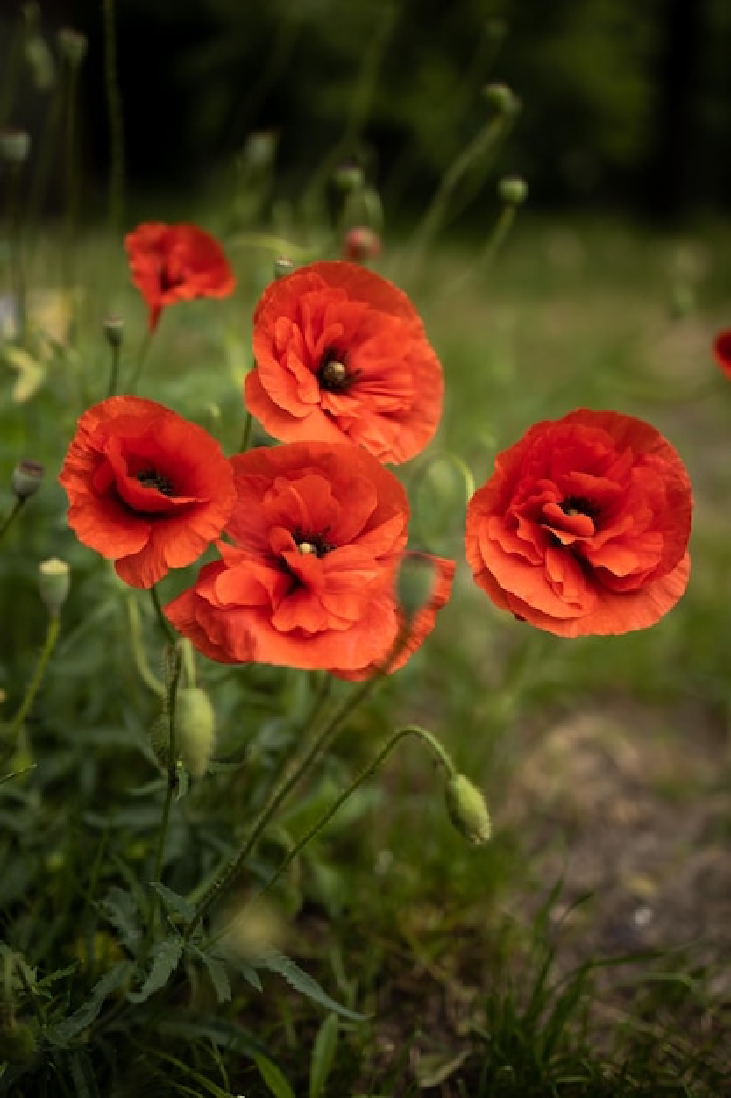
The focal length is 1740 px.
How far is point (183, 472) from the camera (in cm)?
55.3
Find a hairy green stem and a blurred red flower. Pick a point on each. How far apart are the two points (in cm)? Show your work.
Hairy green stem: pixel (172, 779), depth ≈ 53.8 cm
Blurred red flower: pixel (305, 565), depth ≈ 53.4 cm
Offset in the image plane ≈ 7.8 cm
Depth offset = 53.8 − 53.4 = 0.4 cm
Straight-line distance = √(offset in the image plane² + depth offset²) = √(7.8² + 0.4²) = 7.8 cm
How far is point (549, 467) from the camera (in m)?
0.574
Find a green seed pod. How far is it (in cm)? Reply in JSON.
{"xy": [195, 728], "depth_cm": 50.5}
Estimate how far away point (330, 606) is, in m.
0.531
